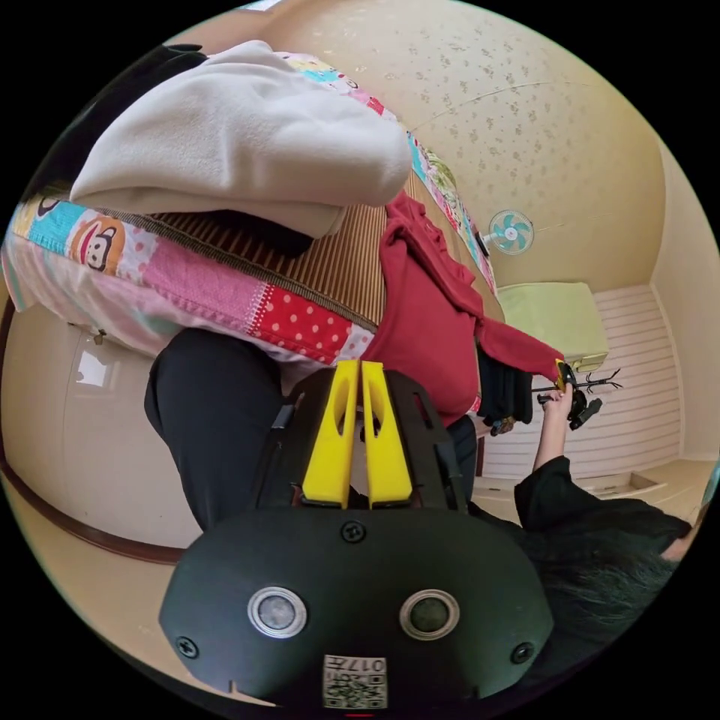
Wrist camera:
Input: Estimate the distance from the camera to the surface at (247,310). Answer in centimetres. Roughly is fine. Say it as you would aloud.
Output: nineteen centimetres
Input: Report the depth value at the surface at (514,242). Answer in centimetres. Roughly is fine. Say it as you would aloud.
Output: one hundred twenty-two centimetres
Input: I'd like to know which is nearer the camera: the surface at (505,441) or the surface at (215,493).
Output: the surface at (215,493)
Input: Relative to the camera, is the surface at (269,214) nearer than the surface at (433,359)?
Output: yep
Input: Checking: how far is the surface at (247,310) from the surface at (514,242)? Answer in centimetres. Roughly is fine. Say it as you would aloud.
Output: one hundred ninety centimetres
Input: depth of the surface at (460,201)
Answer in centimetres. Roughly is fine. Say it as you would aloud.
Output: one hundred twenty-six centimetres
